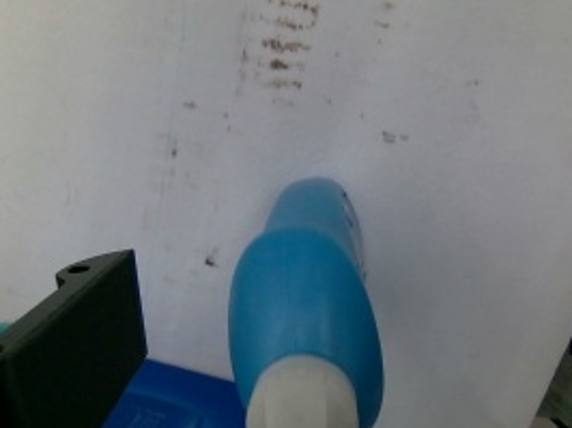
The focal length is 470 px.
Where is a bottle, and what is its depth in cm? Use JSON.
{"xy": [304, 336], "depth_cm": 14.6}
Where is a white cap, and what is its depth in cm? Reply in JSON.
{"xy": [302, 414], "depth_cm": 13.1}
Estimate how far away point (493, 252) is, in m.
0.313
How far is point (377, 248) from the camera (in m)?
0.315
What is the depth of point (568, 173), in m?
0.296
